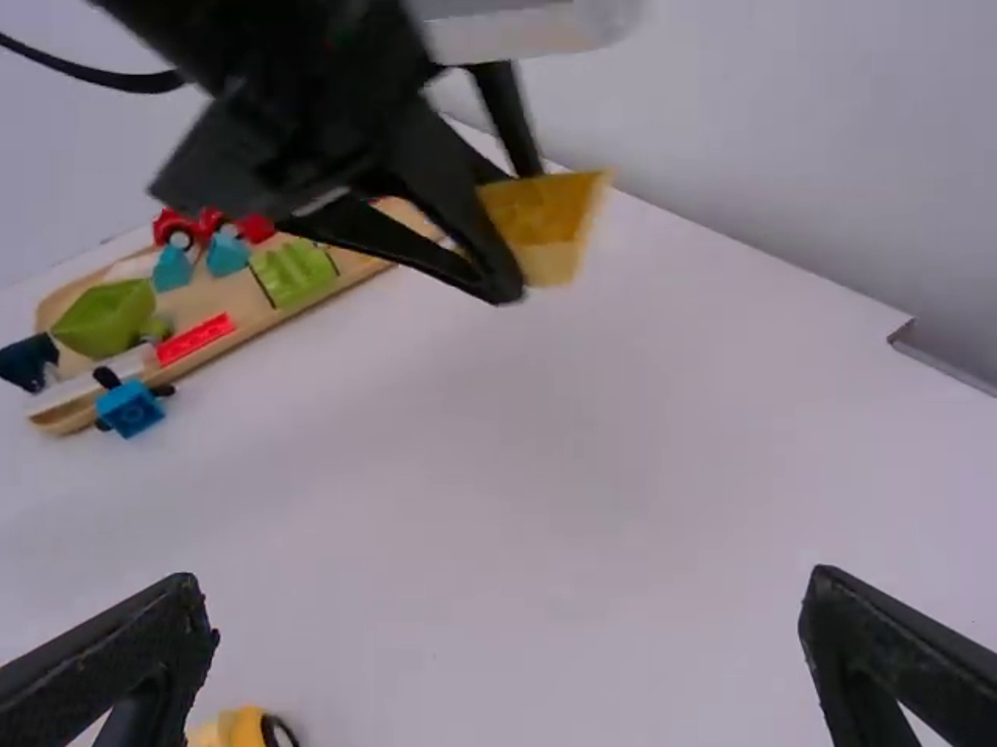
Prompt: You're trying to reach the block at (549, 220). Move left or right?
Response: right

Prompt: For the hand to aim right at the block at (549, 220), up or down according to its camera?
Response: up

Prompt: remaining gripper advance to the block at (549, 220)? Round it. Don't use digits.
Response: twelve centimetres

